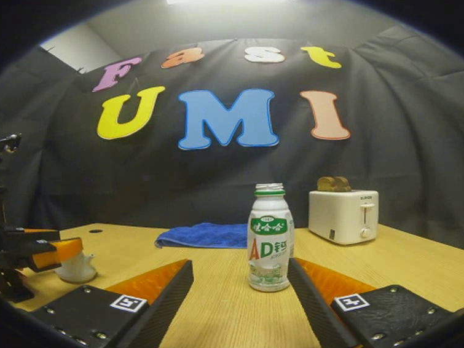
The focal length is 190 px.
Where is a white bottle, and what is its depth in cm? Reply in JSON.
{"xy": [270, 224], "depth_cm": 22.5}
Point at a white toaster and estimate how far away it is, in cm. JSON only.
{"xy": [343, 211], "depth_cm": 39.0}
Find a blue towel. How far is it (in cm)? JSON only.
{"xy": [207, 234], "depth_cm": 49.3}
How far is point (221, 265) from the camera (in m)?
0.347
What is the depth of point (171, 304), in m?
0.093
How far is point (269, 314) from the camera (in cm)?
18.4
